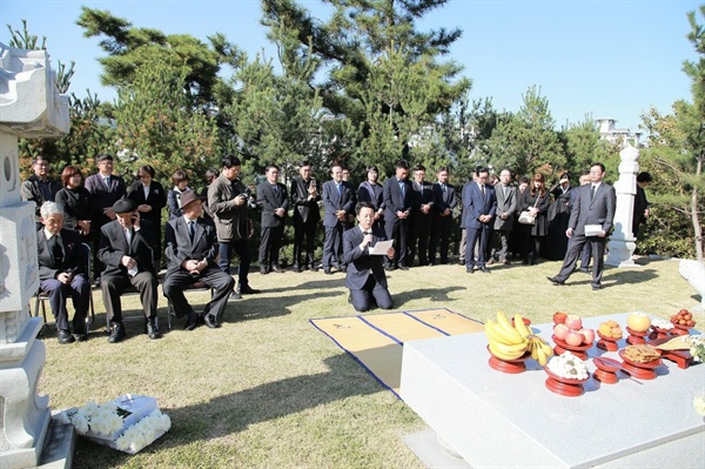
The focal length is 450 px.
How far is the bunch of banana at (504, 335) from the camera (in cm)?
266.8
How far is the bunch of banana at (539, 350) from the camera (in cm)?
273.0
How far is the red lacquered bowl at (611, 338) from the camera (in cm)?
312.1
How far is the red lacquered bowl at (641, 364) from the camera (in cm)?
263.5
